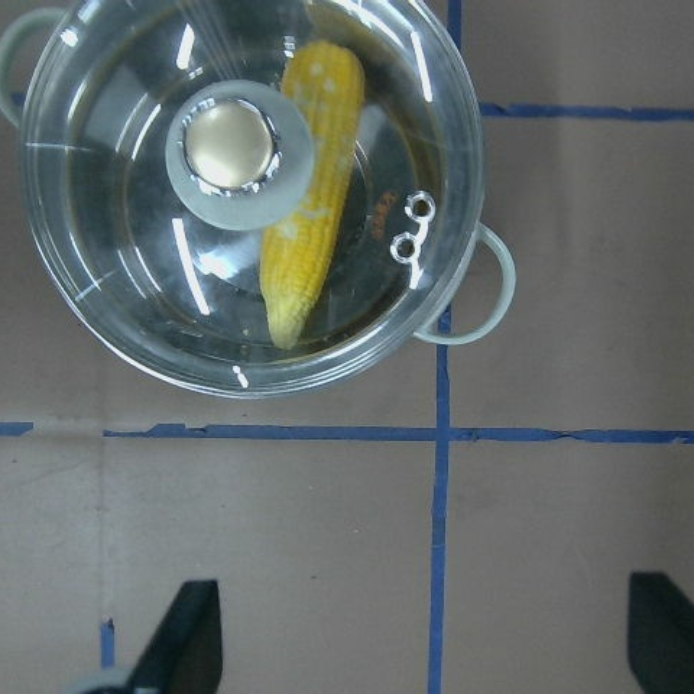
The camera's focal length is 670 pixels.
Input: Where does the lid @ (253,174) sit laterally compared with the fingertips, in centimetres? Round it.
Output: Left by 6 cm
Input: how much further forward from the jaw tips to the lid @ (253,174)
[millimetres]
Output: About 144 mm
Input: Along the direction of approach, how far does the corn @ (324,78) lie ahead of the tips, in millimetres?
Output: About 245 mm
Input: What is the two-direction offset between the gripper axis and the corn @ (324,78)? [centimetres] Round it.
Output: Left by 4 cm; up by 19 cm
